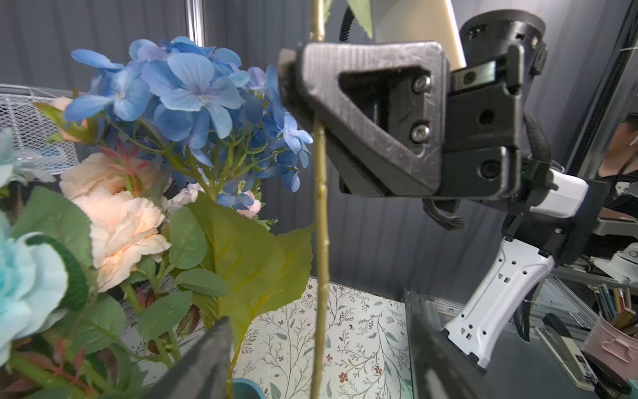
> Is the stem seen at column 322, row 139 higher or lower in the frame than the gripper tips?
higher
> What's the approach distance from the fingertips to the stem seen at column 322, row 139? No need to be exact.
3 cm
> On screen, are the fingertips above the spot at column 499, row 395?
yes
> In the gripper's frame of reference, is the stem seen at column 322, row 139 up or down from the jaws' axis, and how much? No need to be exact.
up 7 cm
